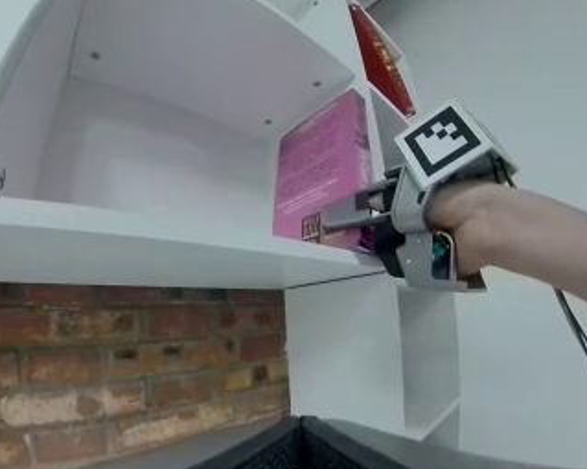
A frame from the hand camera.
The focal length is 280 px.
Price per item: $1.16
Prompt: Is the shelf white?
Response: Yes, it's white.

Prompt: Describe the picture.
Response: A hand wearing a gripper device with a black-and-white marker holds a pink box-like or book-like object on a white shelf above a brick wall.

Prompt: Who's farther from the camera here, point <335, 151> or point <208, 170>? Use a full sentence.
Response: Between point <335, 151> and point <208, 170>, the object deeper in the scene is point <208, 170>.

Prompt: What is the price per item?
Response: The price is $1.16 per item.

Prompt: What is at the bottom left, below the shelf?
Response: A brick wall

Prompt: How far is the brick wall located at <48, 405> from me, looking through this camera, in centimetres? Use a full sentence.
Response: The brick wall located at <48, 405> appears at a camera distance of 26.7 cm.

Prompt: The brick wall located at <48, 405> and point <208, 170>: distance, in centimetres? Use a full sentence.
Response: Going straight from the brick wall located at <48, 405> to point <208, 170> covers 45.1 cm.

